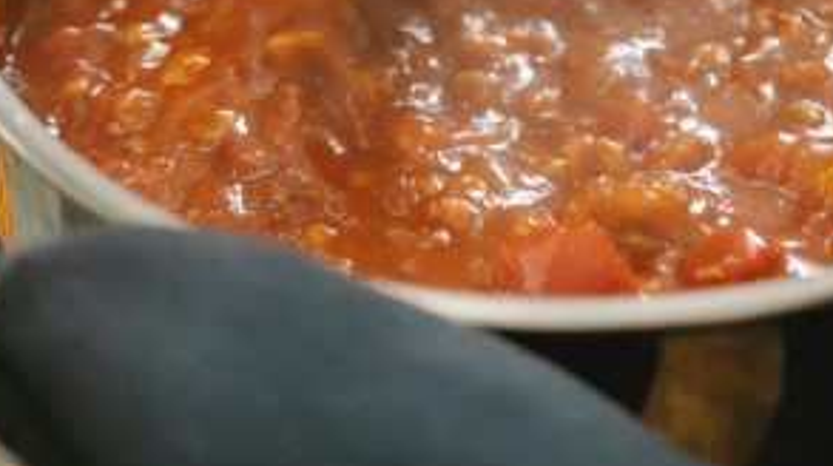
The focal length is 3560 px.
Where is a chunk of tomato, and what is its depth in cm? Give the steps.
Pixel: (567, 262)
Edges: (504, 259), (629, 268)
Size in pixels = sqrt((629 - 504)**2 + (268 - 259)**2) = 125 px
Real size ~ 2.1 cm
Depth = focal length * real size / size in pixels = 3560 * 2.1 / 125 = 59.8 cm
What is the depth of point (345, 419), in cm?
50.7
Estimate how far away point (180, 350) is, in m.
0.51
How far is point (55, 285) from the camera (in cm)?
51.9
